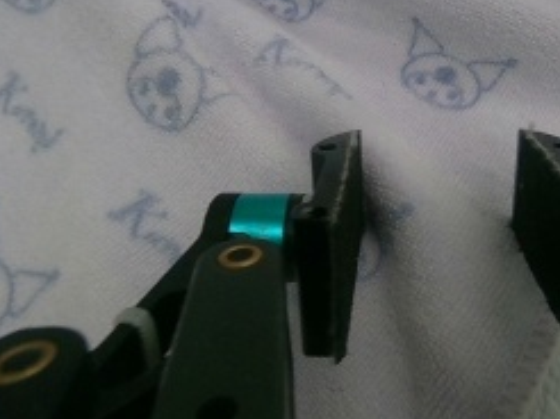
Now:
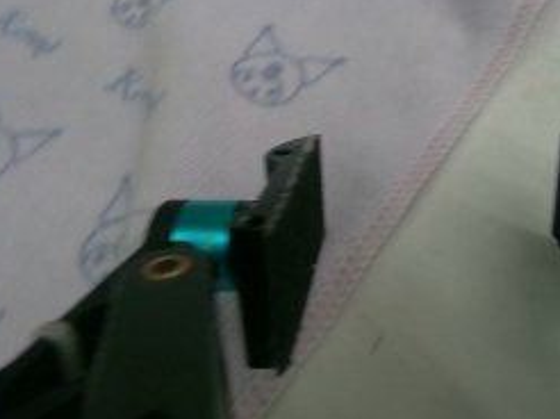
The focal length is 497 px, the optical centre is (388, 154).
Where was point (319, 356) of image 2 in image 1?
out of view
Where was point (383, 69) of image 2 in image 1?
hidden
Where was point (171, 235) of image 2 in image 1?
on the gripper
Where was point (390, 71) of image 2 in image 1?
hidden
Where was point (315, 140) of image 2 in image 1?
on the gripper
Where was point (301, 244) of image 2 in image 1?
on the gripper
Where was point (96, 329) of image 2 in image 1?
on the gripper
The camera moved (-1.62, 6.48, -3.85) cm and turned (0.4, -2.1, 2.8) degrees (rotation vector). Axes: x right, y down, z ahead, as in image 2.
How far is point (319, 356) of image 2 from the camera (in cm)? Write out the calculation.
Match in image 1: out of view, so can't triangulate
Depth by eye ≈ 9.8 cm
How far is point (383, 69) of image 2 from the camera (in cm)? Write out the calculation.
Match in image 1: hidden, so can't triangulate
Depth by eye ≈ 13.5 cm
